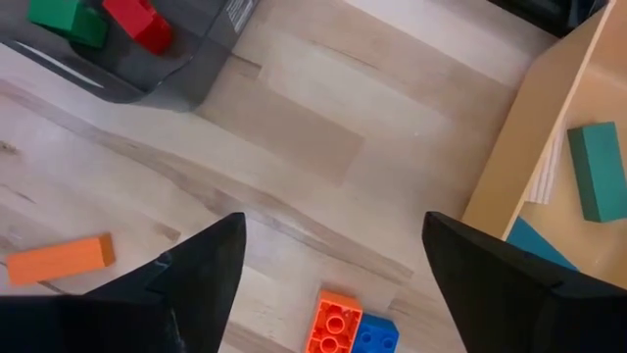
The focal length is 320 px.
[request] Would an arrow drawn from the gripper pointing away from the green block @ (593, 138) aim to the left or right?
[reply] left
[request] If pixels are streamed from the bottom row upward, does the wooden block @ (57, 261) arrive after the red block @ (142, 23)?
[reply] no
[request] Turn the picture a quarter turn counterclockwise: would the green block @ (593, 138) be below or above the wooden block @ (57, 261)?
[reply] above
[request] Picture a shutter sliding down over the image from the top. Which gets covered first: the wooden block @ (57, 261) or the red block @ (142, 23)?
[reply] the red block
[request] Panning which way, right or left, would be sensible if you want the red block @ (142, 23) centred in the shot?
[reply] left
